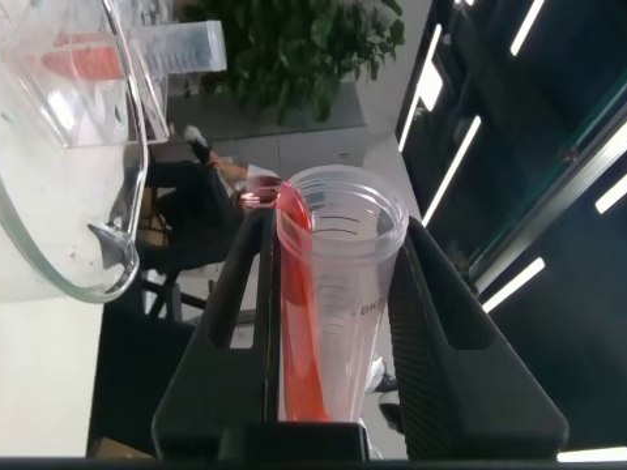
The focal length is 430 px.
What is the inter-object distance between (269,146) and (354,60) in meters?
0.929

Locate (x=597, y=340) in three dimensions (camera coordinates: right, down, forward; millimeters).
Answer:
(2535, 940, 3830)

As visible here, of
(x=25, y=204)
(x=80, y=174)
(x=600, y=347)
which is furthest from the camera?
(x=600, y=347)

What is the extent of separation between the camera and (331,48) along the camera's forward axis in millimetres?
2781

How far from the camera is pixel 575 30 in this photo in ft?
11.354

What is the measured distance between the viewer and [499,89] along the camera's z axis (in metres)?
4.362

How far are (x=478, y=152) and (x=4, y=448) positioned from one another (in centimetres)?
516.2

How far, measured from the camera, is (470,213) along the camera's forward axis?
5112 mm

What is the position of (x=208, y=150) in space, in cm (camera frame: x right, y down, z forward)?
(-56.8, -45.4, 227.4)

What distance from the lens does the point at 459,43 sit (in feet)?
15.938

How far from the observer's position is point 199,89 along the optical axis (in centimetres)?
320.8

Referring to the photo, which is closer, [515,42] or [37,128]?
[37,128]

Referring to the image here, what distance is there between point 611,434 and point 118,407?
180.64 inches

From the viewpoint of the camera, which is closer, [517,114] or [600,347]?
[600,347]

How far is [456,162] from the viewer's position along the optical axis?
16.786 ft

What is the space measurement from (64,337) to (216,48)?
0.692 feet

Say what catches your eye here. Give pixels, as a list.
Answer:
- tube (321, 325)

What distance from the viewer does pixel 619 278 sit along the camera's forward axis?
11.634ft
